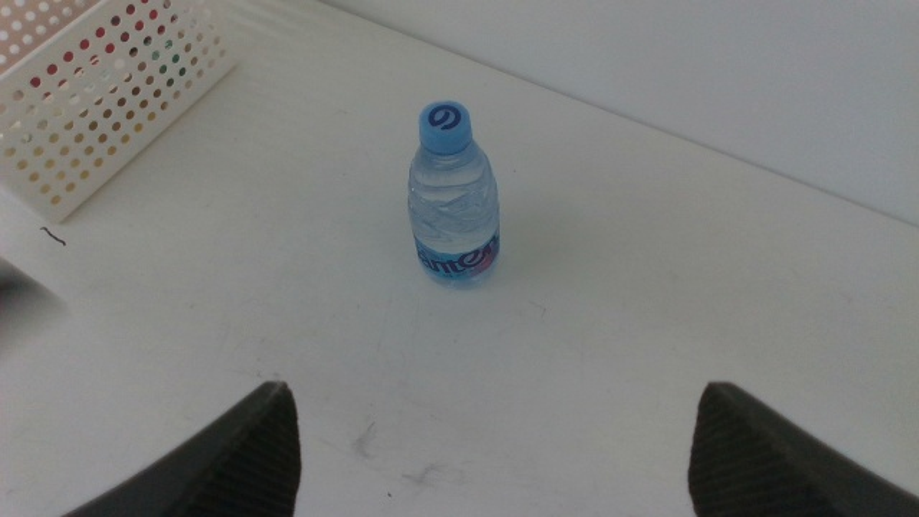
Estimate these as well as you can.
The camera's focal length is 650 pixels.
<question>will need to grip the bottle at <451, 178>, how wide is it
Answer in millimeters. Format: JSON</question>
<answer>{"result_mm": 57}</answer>
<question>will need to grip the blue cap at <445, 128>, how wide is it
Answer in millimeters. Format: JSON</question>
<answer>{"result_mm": 29}</answer>
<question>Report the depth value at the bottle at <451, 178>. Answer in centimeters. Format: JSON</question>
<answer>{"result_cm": 39.9}</answer>
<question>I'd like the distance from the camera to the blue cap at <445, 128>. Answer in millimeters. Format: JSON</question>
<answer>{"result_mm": 372}</answer>
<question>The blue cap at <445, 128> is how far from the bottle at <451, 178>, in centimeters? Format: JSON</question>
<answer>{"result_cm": 3.7}</answer>
